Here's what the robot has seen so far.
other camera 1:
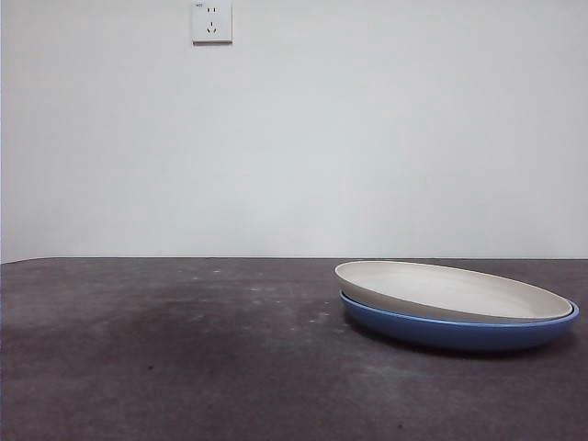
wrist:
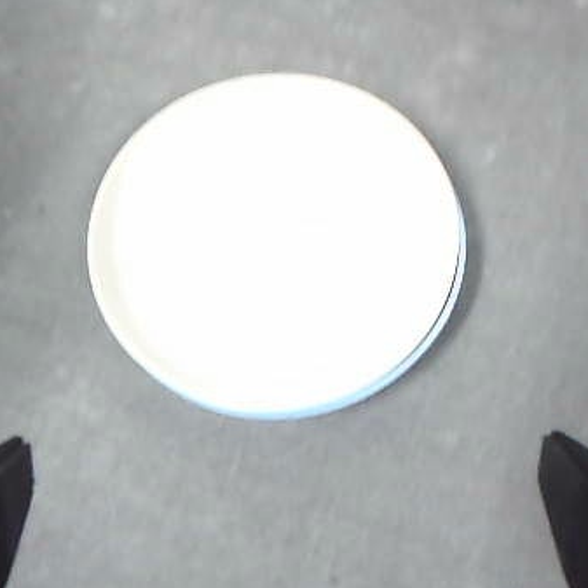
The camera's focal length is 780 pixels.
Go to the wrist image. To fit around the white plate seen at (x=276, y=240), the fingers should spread 20.7 centimetres.
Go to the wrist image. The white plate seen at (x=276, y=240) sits 46.1 centimetres from the camera.
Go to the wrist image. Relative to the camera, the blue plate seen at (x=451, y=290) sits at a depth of 41.2 centimetres.
